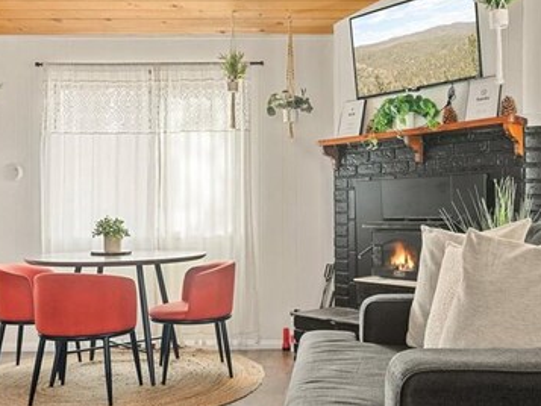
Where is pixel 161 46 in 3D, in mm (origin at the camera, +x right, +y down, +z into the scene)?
(-860, -1235, 5917)

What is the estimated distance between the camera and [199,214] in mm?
5831

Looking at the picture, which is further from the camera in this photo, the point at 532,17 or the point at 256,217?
the point at 256,217

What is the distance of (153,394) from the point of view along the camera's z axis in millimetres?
4166

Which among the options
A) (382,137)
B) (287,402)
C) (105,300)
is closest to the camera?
(287,402)

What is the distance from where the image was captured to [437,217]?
471 centimetres

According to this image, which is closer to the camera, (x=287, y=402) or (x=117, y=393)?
(x=287, y=402)

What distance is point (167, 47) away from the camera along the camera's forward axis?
592 cm

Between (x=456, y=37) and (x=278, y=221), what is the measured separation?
2042 mm

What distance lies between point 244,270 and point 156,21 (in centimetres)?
199

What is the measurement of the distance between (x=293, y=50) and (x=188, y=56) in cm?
82

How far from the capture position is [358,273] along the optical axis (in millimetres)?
5331

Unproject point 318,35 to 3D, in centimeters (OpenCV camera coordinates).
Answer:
(38, -130, 586)

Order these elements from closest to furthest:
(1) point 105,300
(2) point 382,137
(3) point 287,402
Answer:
1. (3) point 287,402
2. (1) point 105,300
3. (2) point 382,137

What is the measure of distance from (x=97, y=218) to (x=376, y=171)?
86.1 inches

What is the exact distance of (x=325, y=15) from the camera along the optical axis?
5.53 meters

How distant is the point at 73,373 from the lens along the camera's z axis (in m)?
4.78

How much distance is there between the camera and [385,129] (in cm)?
490

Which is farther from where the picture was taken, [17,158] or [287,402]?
[17,158]

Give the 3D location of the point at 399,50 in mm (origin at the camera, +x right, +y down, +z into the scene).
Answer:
(850, -1005, 4987)

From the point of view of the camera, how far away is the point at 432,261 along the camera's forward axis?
278 cm

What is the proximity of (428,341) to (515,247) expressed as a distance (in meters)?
0.45

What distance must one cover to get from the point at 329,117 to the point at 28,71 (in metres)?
2.40
